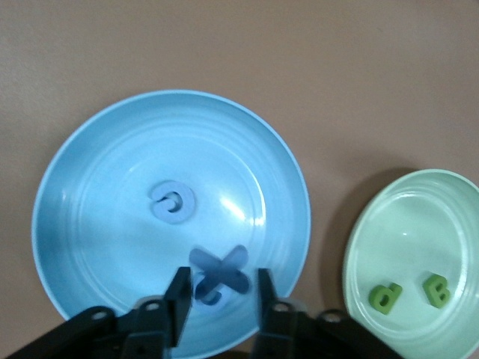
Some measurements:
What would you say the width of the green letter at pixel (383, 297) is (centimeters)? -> 2.4 cm
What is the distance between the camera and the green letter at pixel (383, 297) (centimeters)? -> 28.3 cm
